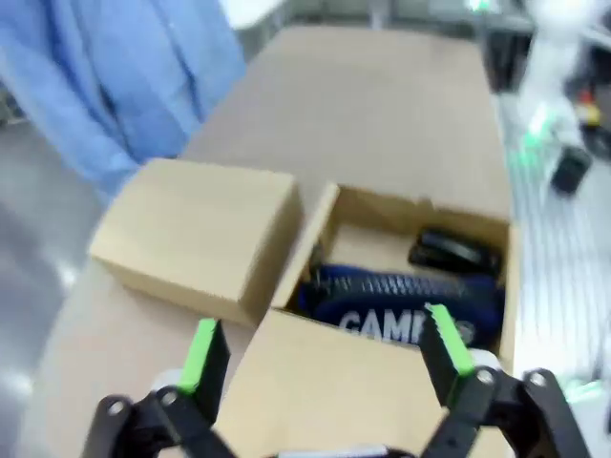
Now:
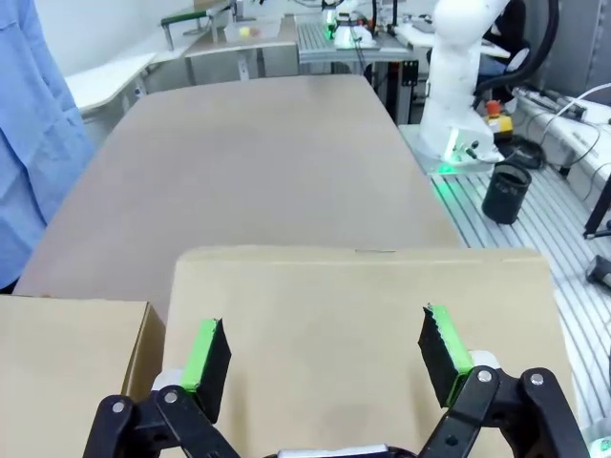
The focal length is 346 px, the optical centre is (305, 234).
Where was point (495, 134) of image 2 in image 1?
[582, 121]
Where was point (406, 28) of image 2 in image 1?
[528, 0]
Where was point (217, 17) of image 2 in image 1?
out of view
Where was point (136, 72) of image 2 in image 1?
[276, 3]
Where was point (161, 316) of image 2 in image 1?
[290, 193]
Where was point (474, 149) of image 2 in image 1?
[557, 130]
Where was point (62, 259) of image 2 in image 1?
[216, 146]
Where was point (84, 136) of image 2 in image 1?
[236, 57]
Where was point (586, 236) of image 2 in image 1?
out of view
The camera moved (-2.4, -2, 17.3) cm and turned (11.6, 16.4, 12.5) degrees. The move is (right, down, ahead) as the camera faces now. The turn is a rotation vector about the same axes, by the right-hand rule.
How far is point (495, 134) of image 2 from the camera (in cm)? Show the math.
In image 1: (582, 121)
Lens distortion: too large to triangulate
Estimated depth ~ 78.2 cm
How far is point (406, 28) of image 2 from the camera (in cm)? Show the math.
In image 1: (528, 0)
Lens distortion: too large to triangulate
Estimated depth ~ 161.9 cm
